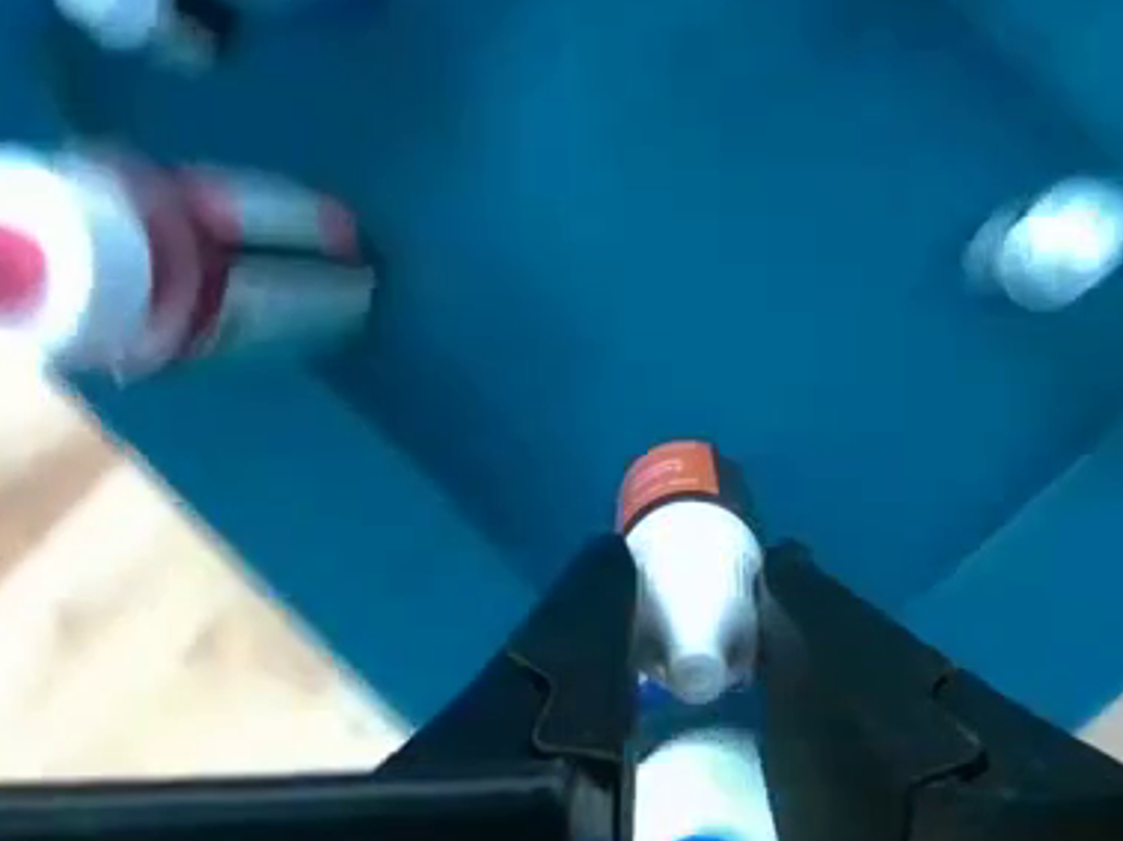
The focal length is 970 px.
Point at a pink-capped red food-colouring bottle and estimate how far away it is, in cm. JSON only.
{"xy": [138, 268], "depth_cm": 14.3}
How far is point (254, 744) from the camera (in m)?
0.244
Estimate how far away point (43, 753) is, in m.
0.250
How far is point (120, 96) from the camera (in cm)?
22.5
